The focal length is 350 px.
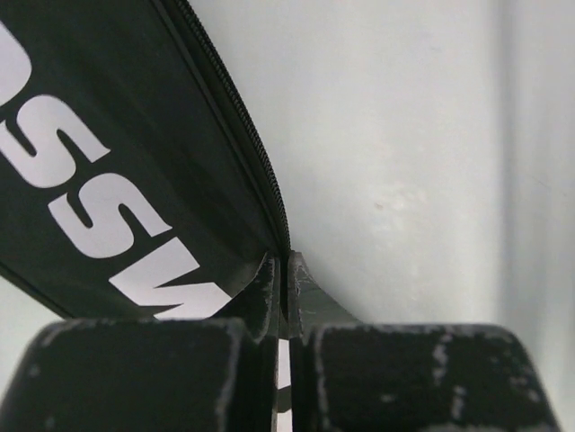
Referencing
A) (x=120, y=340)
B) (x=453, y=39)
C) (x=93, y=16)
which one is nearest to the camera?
(x=120, y=340)

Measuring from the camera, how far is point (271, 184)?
183 millimetres

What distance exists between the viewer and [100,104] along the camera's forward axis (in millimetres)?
175

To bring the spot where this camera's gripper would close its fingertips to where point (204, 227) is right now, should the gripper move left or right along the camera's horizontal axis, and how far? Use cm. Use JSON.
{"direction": "left", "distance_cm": 4.6}

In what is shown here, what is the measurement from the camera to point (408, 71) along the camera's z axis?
0.614ft

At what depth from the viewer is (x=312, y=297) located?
0.096 meters

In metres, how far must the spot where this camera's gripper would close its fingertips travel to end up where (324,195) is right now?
0.064

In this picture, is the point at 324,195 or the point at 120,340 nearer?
the point at 120,340

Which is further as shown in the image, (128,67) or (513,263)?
(513,263)

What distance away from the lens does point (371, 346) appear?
33 millimetres

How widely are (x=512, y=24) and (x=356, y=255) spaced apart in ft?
0.486

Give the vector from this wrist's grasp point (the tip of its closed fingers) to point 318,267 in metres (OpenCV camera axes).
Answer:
(0.019, 0.012, 0.061)

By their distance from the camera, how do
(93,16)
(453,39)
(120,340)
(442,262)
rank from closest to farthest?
(120,340) → (93,16) → (453,39) → (442,262)

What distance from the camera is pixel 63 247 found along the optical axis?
0.192 metres

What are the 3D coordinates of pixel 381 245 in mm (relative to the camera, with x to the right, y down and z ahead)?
(54, 16, 208)

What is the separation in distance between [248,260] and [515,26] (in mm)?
189

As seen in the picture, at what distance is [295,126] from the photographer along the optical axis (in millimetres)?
192

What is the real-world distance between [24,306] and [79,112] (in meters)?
0.118

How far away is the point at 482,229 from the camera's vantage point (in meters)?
0.207

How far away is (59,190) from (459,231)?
0.225 m

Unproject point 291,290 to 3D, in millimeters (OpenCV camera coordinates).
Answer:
(0, 21, 104)

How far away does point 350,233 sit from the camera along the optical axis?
0.676 feet

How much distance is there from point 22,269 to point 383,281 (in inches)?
8.10

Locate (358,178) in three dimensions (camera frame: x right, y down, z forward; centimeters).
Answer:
(3.8, -2.3, 19.9)

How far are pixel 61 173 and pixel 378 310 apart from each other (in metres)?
0.196

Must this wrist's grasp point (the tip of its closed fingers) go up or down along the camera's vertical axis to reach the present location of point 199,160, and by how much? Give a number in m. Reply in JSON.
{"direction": "up", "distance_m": 0.048}
